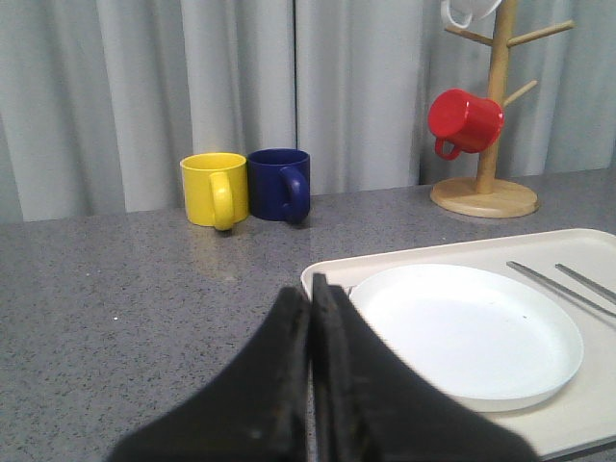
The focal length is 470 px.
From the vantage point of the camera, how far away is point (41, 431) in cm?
31.8

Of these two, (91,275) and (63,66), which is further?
(63,66)

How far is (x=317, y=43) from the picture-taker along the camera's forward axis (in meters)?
0.662

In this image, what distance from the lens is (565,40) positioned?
74.5 centimetres

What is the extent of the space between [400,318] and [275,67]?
400mm

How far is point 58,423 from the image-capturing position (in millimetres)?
325

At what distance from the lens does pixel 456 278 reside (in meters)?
0.466

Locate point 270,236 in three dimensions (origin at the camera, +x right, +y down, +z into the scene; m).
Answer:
(-0.048, 0.034, 0.601)

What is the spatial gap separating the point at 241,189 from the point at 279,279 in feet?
0.579

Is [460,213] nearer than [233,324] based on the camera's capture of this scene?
No

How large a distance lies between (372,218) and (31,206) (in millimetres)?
469

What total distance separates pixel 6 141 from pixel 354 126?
0.481 metres

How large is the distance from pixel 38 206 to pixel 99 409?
16.51 inches

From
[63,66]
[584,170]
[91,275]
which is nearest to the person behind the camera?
[91,275]

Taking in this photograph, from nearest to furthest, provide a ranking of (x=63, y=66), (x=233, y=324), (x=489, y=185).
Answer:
(x=233, y=324) < (x=63, y=66) < (x=489, y=185)

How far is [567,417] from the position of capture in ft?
1.053

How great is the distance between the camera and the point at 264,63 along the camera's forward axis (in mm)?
662

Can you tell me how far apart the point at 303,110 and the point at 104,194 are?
1.053 ft

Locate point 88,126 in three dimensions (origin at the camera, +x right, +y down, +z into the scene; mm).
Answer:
(-311, -117, 671)

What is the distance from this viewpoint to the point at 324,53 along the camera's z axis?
0.676 m

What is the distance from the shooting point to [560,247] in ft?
1.813

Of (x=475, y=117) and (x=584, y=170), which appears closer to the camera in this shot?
(x=475, y=117)

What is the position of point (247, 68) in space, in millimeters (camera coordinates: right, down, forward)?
(-87, -201, 677)
